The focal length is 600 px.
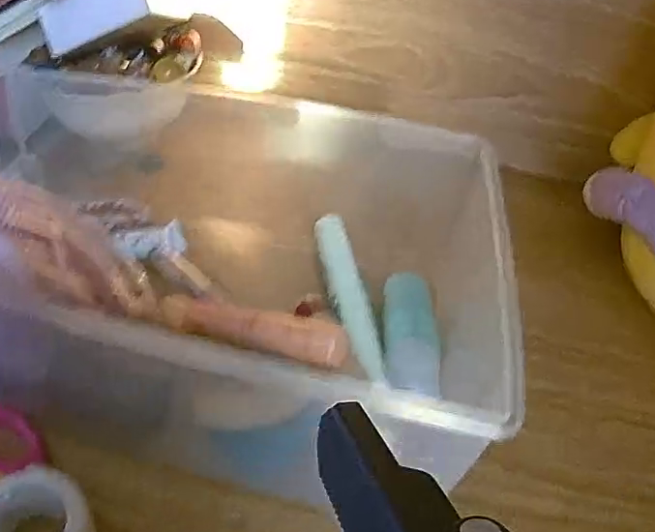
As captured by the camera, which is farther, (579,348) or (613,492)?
(579,348)

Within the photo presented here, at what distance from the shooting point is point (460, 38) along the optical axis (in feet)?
1.17

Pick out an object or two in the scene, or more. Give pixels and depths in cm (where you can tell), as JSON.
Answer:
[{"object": "clear plastic bin", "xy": [493, 300]}, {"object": "orange tube", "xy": [252, 324], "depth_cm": 22.3}, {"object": "tape roll", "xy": [33, 527], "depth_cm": 17.1}]

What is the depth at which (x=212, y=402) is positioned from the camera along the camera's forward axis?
0.17 metres

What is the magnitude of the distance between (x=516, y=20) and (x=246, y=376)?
297mm

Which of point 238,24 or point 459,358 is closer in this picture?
point 459,358

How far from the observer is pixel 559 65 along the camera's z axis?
354mm

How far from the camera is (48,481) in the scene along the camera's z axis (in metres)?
0.17

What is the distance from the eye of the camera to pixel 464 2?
342 mm

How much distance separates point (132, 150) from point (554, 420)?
0.25 meters

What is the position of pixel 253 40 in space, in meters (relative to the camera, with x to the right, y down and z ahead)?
(-0.043, -0.151, 0.380)

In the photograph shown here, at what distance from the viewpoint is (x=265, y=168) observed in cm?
29.7

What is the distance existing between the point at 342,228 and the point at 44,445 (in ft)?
0.56

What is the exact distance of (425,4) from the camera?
34.8cm

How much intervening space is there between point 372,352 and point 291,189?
0.333 ft

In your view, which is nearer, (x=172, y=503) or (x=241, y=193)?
(x=172, y=503)

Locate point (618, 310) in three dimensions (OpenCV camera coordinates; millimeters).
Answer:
(168, 24, 310)

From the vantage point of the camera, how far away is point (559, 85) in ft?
1.19
